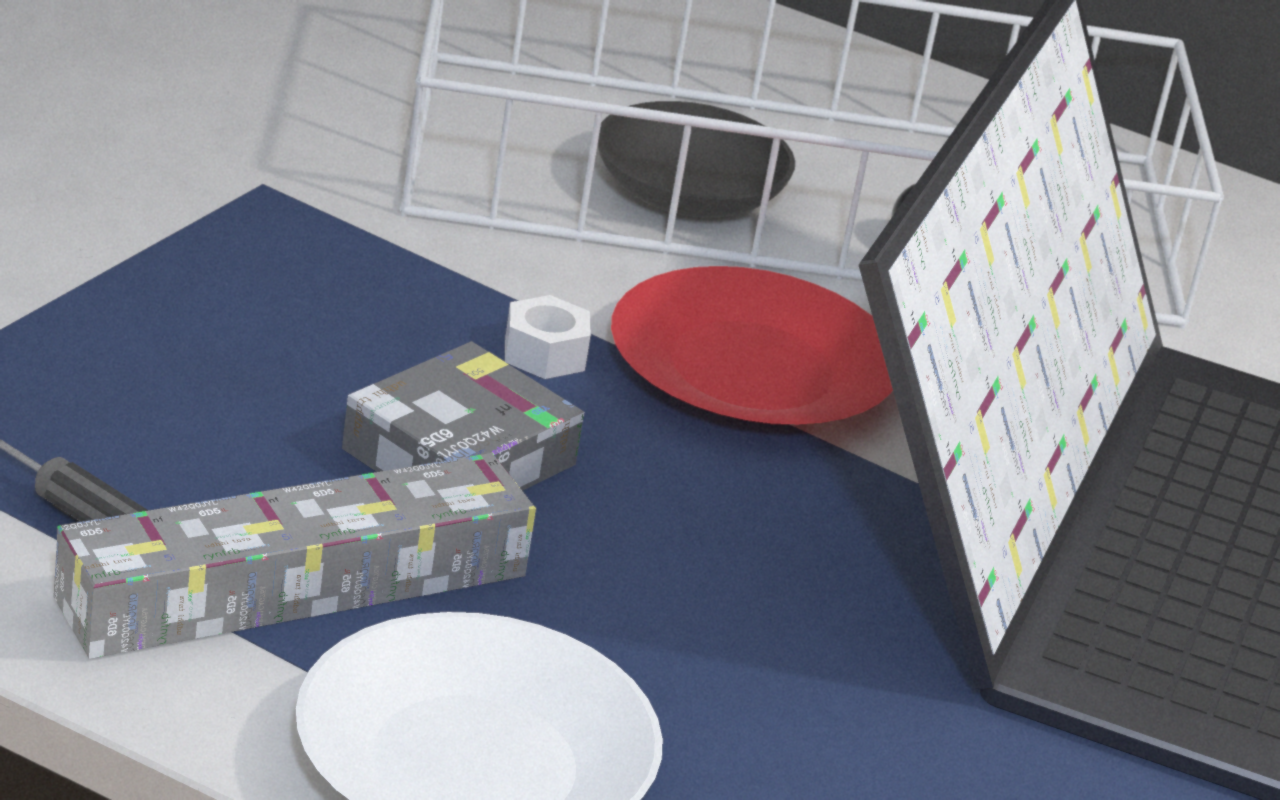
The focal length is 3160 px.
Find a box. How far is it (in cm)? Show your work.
Position in the image: (290, 553)
Edges: (54, 595), (534, 514)
Size in the image = sqrt((534 - 54)**2 + (595 - 514)**2) = 487 px
Real size ~ 20.4 cm
Depth = focal length * real size / size in the image = 3160 * 20.4 / 487 = 132.4 cm
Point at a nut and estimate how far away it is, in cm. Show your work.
Position in the image: (547, 336)
Edges: (506, 330), (588, 343)
Size in the image = sqrt((588 - 506)**2 + (343 - 330)**2) = 83 px
Real size ~ 3.9 cm
Depth = focal length * real size / size in the image = 3160 * 3.9 / 83 = 148.5 cm
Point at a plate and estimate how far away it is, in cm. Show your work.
Position in the image: (475, 714)
Edges: (296, 706), (651, 706)
Size in the image = 651 - 296 = 355 px
Real size ~ 14.3 cm
Depth = focal length * real size / size in the image = 3160 * 14.3 / 355 = 127.3 cm
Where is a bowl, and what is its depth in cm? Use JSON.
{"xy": [710, 163], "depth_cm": 170.3}
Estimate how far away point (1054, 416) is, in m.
1.43
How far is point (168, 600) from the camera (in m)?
1.28
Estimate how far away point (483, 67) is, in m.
1.76
